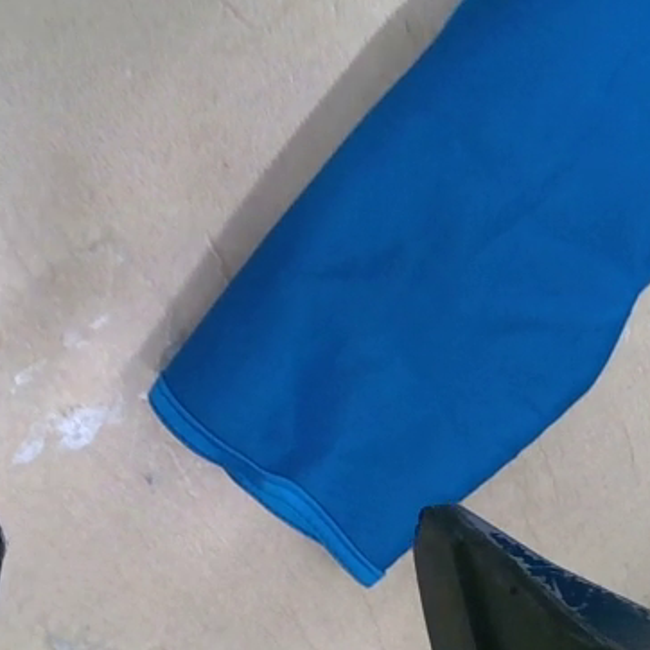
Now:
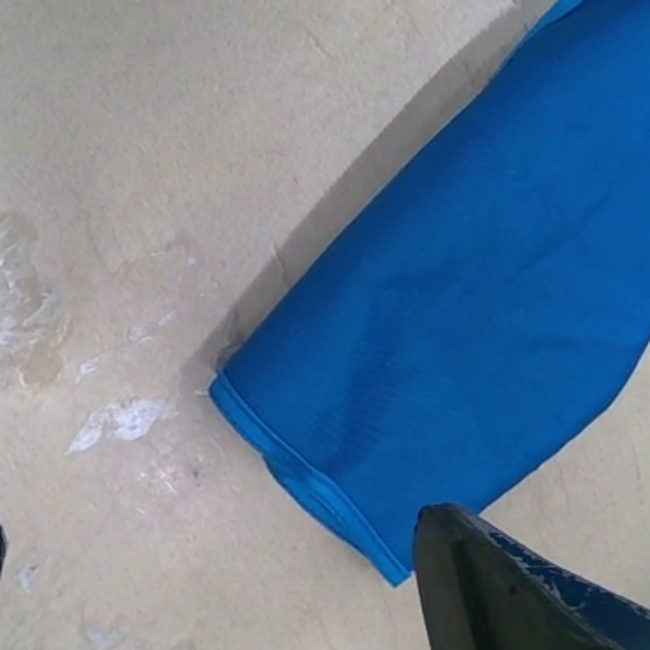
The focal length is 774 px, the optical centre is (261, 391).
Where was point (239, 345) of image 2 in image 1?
[180, 345]
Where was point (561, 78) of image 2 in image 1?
[505, 34]
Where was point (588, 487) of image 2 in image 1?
[576, 471]
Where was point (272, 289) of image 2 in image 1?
[211, 284]
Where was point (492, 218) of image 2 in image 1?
[438, 195]
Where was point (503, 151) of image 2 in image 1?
[445, 121]
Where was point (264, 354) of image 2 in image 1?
[201, 356]
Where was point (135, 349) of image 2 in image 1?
[70, 355]
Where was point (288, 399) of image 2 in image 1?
[229, 403]
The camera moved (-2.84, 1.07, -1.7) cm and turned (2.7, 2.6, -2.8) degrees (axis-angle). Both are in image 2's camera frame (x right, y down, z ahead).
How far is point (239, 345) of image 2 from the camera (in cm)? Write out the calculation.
Same point in image 1: (180, 345)
Lens distortion: small
Corrected for the turn = (180, 345) rotated by (-2.7, -2.6, 2.8) degrees = (146, 377)
Parallax in x = 146 - 239 = -93 px
Pixels from centre = 146 - 261 = -115 px
Depth = (focal length * move right - pixels from centre * move ahead) / parallax = (774 * (-2.84) - (-115) * (-1.7)) / (-93) = (-2198.16 - 195.5) / (-93) = -2393.66 / (-93) = 25.7 cm
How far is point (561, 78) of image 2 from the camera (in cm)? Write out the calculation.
Same point in image 1: (505, 34)
Lens distortion: small
Corrected for the turn = (505, 34) rotated by (-2.7, -2.6, 2.8) degrees = (478, 93)
Parallax in x = 478 - 561 = -83 px
Pixels from centre = 478 - 261 = 217 px
Depth = (focal length * move right - pixels from centre * move ahead) / parallax = (774 * (-2.84) - 217 * (-1.7)) / (-83) = (-2198.16 - (-368.9)) / (-83) = -1829.26 / (-83) = 22.0 cm
